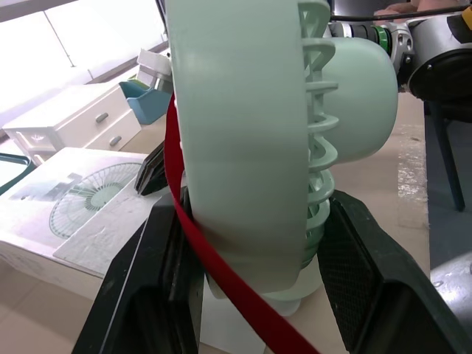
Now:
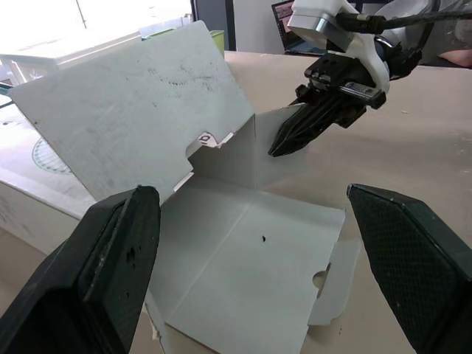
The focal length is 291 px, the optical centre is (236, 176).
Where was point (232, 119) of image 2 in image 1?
hidden
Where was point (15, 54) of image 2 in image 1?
[19, 126]
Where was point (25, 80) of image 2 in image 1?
[30, 146]
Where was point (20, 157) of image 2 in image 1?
[41, 228]
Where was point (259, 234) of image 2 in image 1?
hidden
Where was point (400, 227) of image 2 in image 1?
on the gripper
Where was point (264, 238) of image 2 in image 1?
hidden
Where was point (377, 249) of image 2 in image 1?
on the gripper
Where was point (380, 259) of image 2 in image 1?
on the gripper
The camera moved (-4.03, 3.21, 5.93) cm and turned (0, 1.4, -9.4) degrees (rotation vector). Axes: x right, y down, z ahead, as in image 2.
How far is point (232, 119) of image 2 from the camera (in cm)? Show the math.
Match in image 1: hidden, so can't triangulate
Estimated depth: about 22.0 cm
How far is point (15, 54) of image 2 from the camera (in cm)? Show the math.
Match in image 1: (19, 126)
Lens distortion: small
Without the rotation = (19, 126) rotated by (0, -1.4, 9.4) degrees = (19, 89)
Disparity in y = 89 - 54 = 35 px
Pixels from centre = 89 - 176 = -87 px
Depth = (focal length * move down - pixels from centre * move ahead) / disparity = (291 * 3.21 - (-87) * 5.93) / 35 = (934.11 - (-515.91)) / 35 = 1450.02 / 35 = 41.4 cm
